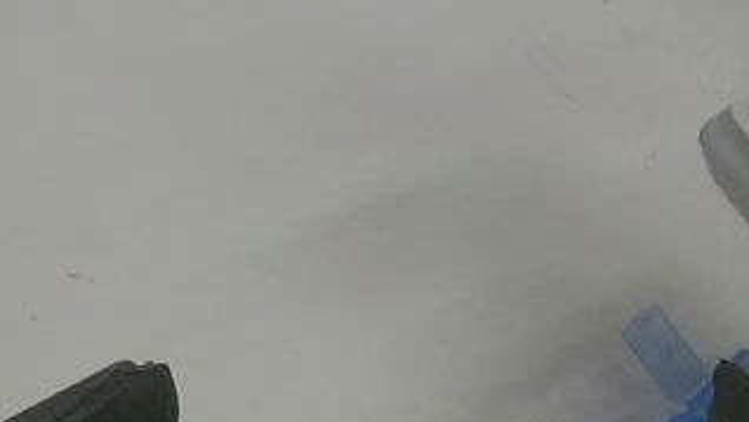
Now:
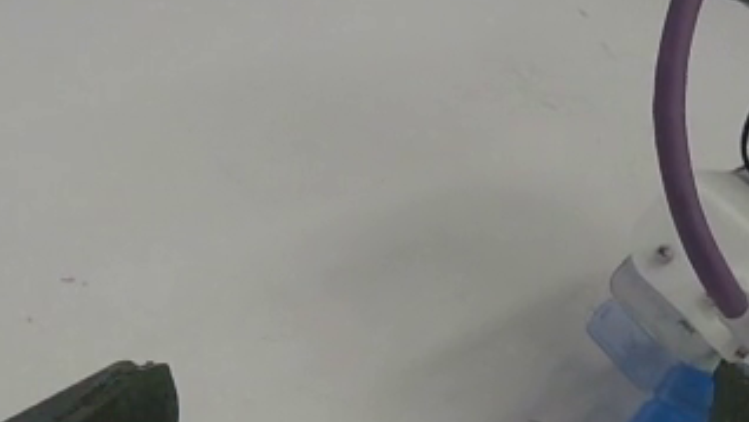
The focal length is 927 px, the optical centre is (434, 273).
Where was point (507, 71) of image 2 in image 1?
[526, 58]
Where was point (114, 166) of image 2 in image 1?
[122, 153]
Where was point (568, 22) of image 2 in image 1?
[590, 6]
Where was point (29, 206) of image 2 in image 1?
[35, 195]
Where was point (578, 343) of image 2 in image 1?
[592, 343]
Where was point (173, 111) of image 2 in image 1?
[183, 97]
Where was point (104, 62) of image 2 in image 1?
[114, 45]
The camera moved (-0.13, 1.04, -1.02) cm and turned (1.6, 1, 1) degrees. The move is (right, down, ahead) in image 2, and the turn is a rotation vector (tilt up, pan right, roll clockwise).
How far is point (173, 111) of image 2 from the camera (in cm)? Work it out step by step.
In image 1: (183, 97)
Lens distortion: small
With the camera's turn undone = (183, 97) rotated by (-1.6, -1, -1) degrees = (164, 127)
Parallax in y = 127 - 111 = 16 px
Pixels from centre = 127 - 273 = -146 px
Depth = (focal length × move down - pixels from centre × move ahead) / parallax = (927 × 1.04 - (-146) × (-1.02)) / 16 = (964.08 - 148.92) / 16 = 815.16 / 16 = 50.9 cm
